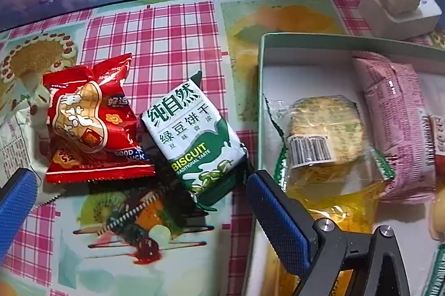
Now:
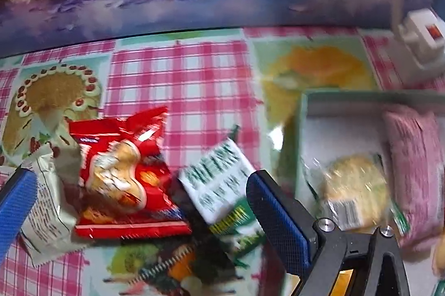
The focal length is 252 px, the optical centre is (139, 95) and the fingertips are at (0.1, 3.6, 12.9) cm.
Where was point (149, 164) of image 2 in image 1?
[114, 106]
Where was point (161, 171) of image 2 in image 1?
[127, 116]
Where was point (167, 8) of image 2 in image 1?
out of view
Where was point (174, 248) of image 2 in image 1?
[141, 194]
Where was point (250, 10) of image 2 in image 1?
out of view
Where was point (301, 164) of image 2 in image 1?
[263, 100]
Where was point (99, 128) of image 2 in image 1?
[70, 77]
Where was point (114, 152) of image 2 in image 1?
[79, 92]
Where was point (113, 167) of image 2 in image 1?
[77, 105]
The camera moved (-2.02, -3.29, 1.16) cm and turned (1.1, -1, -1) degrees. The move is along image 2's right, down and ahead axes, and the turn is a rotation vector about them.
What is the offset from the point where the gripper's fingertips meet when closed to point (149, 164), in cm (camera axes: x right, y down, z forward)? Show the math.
In image 1: (114, 106)
Lens distortion: small
Without the rotation = (114, 106) rotated by (-1.1, 1, 1) degrees = (118, 110)
Shift in y = 110 - 164 = -54 px
Pixels from centre = 110 - 95 = 15 px
Depth = (focal length * move down - pixels from centre * move ahead) / shift = (252 * (-3.29) - 15 * 1.16) / (-54) = (-829.08 - 17.4) / (-54) = -846.48 / (-54) = 15.7 cm
Right of the camera = (x - centre x) * depth / focal length = (149 - 139) * 15.7 / 252 = 0.6 cm
Down from the camera = (y - centre y) * depth / focal length = (164 - 95) * 15.7 / 252 = 4.3 cm
Offset = (right, down, depth) - fingertips = (0.6, 4.3, 15.7) - (0.1, 3.6, 12.9) = (0.5, 0.7, 2.8) cm
If I closed now, would that point be between the fingertips? no
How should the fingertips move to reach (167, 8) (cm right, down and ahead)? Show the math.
In image 1: out of view, so can't triangulate
Estimated depth ≈ 21.2 cm
Right of the camera ≈ 2.4 cm
Down from the camera ≈ -7.7 cm
Offset = (right, down, depth) - fingertips = (2.4, -7.7, 21.2) - (0.1, 3.6, 12.9) = (2.3, -11.3, 8.3) cm
If I closed now, would that point be between the fingertips? no
